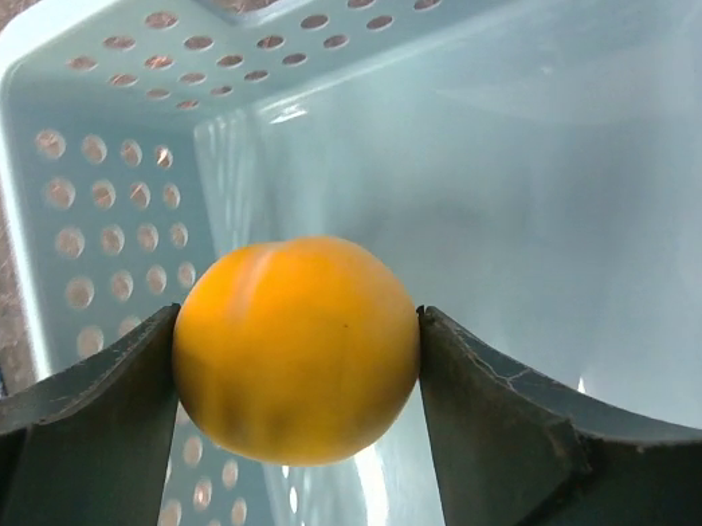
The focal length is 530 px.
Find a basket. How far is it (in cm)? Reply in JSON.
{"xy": [497, 108], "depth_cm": 16.1}
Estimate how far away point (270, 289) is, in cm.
11.6
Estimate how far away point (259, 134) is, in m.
0.196
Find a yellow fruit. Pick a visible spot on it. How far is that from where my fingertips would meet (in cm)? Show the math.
Where the fingertips would meet: pixel (300, 313), depth ~ 14.9 cm
Yellow fruit: pixel (297, 342), depth ~ 11.1 cm
Ahead = object depth - fingertip depth = 11.1 - 14.9 = -3.8 cm
Right of the fingertips ~ 0.0 cm
Down from the fingertips ~ 0.2 cm
Straight-line distance = sqrt(ahead**2 + right**2 + down**2) = sqrt((-3.8)**2 + 0.0**2 + 0.2**2) = 3.8 cm
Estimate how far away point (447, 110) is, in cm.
16.8
